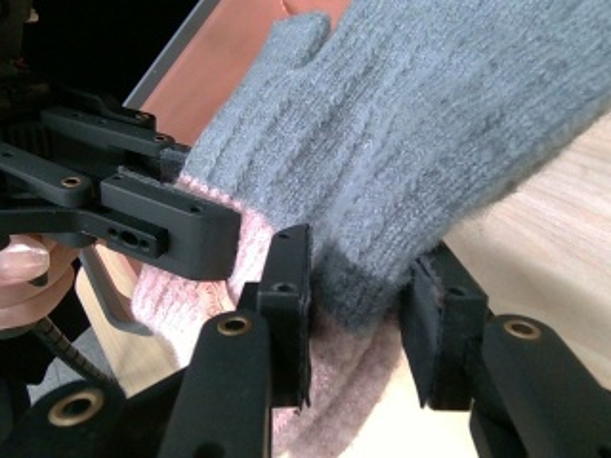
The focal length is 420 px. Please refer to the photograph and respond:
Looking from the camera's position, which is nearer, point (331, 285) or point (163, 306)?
point (331, 285)

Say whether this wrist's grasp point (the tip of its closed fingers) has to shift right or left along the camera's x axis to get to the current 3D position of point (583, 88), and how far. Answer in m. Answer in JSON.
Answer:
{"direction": "right", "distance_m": 0.036}

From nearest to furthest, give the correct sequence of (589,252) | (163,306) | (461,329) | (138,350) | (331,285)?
(461,329)
(331,285)
(163,306)
(589,252)
(138,350)

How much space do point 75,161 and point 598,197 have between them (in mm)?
242

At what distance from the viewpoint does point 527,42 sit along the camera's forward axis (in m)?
0.08

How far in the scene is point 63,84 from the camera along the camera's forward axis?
172mm

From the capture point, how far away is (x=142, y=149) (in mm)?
155

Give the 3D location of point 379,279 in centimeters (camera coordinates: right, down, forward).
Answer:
(1.5, 1.0, 8.5)

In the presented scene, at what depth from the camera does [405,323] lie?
0.09m

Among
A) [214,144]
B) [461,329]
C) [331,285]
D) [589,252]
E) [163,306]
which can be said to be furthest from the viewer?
[589,252]

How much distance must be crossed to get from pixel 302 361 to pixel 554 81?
0.217 feet

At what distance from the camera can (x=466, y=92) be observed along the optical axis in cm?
8.2

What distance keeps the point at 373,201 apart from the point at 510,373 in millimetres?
44

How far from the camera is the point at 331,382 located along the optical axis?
91 millimetres

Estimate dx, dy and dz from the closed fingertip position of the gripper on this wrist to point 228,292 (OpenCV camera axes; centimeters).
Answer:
(-3.4, 1.3, 1.4)

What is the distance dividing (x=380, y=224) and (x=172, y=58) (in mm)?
314

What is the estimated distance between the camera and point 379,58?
3.98 inches

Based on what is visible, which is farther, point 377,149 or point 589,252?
point 589,252

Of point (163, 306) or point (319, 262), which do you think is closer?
point (319, 262)

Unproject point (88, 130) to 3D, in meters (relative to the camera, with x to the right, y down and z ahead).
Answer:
(-0.081, -0.037, 0.156)

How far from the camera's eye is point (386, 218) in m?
0.09

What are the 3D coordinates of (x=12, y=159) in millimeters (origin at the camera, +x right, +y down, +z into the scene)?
(-84, -20, 120)

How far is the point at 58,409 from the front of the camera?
0.05m

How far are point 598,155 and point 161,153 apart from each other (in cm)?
21.5

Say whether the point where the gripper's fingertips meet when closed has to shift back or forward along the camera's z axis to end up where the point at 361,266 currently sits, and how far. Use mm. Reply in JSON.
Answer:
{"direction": "back", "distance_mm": 25}

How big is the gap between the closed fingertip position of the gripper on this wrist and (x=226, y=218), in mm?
35

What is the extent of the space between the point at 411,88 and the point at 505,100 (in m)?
0.02
